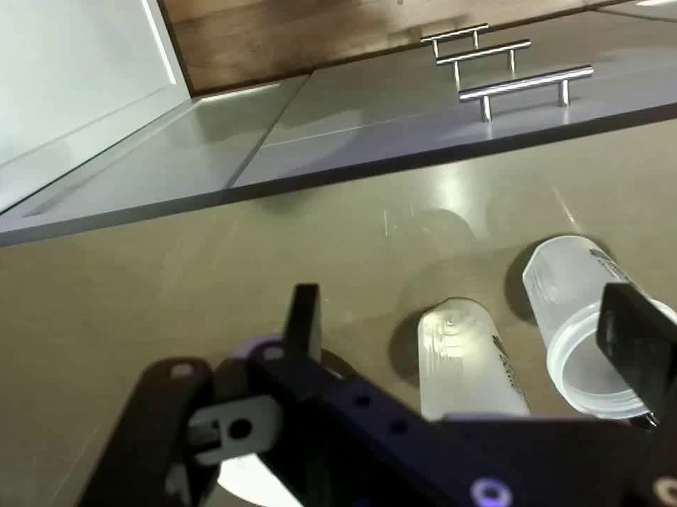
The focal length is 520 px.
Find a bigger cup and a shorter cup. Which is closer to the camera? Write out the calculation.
Bigger cup: pixel (466, 352), depth ≈ 40.3 cm
Shorter cup: pixel (570, 295), depth ≈ 36.5 cm
Depths: 36.5 < 40.3
Answer: shorter cup
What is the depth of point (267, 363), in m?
0.111
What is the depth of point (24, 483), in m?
0.611
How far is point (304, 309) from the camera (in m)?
0.139
